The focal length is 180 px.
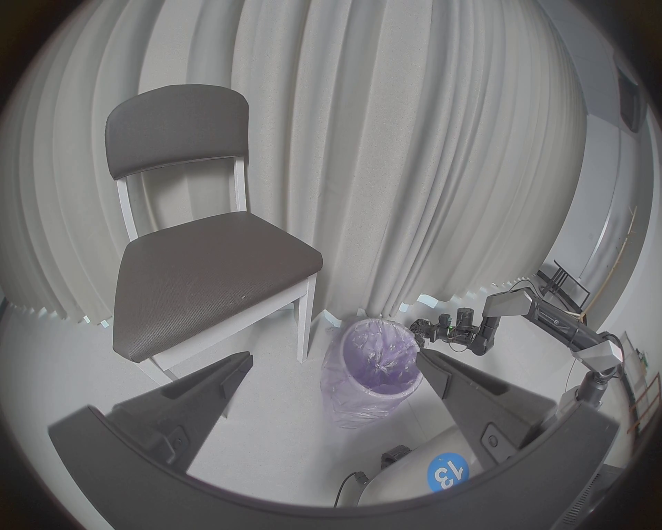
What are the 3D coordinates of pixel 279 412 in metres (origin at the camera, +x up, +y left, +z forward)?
(-0.443, 0.151, 0.438)

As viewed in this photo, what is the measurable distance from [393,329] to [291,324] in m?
0.424

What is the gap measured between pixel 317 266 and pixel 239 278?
14.5 cm

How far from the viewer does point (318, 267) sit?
1.130ft

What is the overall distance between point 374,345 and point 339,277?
0.275 m

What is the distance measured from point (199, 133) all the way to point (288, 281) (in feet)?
1.449

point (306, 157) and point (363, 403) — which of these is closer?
point (363, 403)

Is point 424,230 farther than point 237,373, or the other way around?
point 424,230

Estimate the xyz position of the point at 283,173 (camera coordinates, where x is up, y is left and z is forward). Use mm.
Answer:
(258, 127, 458)

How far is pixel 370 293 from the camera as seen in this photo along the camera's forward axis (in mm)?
769

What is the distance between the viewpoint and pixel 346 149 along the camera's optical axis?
411mm

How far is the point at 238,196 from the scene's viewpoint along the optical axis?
1.699 feet

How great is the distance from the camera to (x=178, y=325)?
184 mm

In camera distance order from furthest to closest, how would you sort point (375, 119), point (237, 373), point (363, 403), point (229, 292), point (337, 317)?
point (337, 317)
point (375, 119)
point (363, 403)
point (229, 292)
point (237, 373)

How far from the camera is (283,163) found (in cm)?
43.8

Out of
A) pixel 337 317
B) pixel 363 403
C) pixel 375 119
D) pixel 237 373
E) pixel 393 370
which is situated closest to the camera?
pixel 237 373

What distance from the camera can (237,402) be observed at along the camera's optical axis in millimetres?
432

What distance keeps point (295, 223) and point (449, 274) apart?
847 millimetres

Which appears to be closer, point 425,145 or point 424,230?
point 425,145

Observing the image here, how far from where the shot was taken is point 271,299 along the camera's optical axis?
30.7cm

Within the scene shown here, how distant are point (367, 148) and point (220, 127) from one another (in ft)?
1.316

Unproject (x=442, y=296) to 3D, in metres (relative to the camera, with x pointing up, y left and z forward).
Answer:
(-0.183, -0.671, 0.943)

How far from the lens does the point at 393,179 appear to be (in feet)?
1.446
